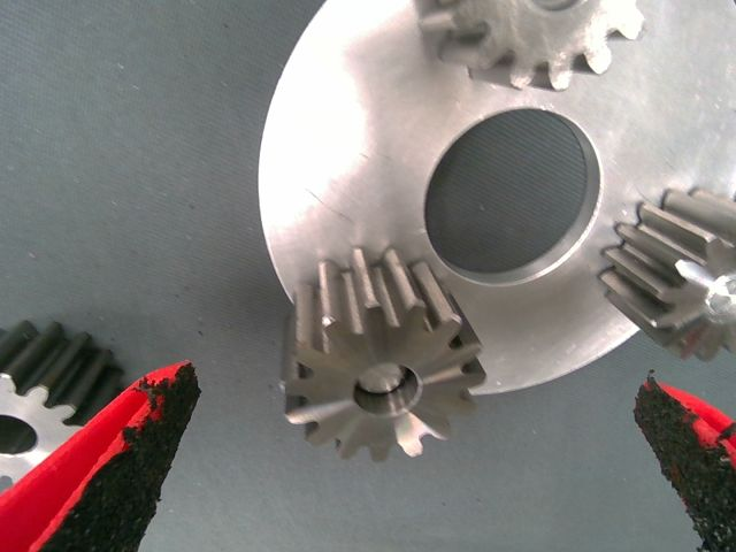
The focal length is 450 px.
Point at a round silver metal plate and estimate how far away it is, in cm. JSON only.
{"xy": [366, 114], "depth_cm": 11.0}
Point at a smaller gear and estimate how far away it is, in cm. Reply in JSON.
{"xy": [671, 281], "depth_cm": 11.6}
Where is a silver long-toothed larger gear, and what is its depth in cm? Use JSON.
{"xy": [382, 365], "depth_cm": 10.6}
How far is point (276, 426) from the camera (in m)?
0.164
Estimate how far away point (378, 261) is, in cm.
12.8
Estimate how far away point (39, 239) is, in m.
0.121
